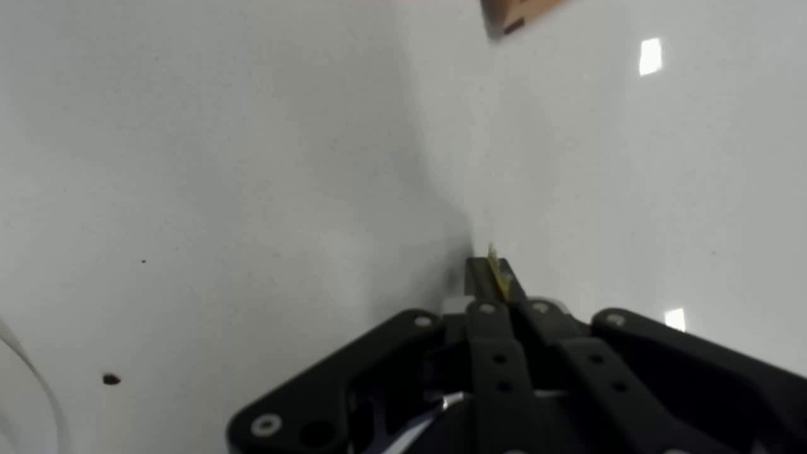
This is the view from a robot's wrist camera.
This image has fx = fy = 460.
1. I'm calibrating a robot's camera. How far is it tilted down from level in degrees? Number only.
72
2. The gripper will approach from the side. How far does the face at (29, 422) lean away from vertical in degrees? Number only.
88
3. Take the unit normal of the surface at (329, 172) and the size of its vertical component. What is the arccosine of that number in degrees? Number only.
0
